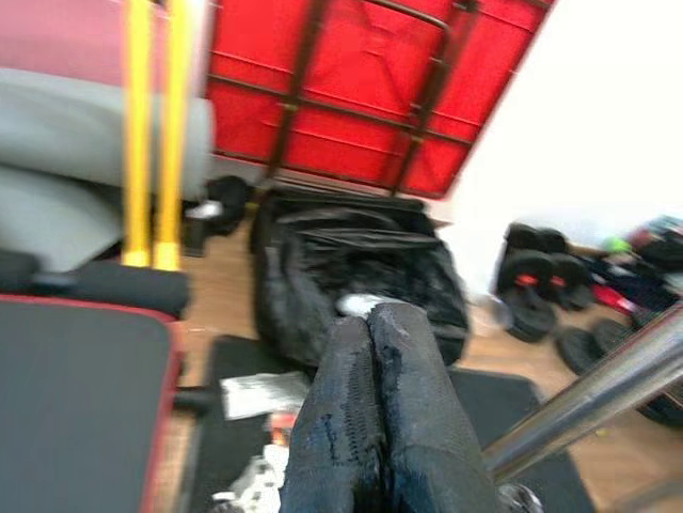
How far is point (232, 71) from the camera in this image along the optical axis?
1.12 meters

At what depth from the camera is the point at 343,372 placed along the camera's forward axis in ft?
0.25

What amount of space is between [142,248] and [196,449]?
0.53m

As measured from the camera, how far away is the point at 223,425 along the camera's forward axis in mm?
875

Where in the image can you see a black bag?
[352,268]

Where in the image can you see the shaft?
[597,391]

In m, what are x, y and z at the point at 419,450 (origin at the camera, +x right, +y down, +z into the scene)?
(0.010, 0.029, 0.063)

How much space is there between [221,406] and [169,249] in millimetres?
455

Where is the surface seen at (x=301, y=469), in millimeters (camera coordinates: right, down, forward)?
(-7, 33, 65)

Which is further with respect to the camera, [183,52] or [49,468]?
[183,52]

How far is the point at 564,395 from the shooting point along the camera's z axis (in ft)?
0.51

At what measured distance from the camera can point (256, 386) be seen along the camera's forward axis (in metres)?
0.94

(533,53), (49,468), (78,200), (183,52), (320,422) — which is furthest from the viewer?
(533,53)

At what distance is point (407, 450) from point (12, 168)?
1.14m

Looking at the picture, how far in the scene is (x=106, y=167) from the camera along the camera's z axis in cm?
96.6

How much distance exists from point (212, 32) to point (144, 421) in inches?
38.23

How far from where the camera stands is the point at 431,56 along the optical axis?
1178 millimetres

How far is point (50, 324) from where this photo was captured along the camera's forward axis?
17.81 inches

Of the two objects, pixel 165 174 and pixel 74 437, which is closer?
pixel 74 437
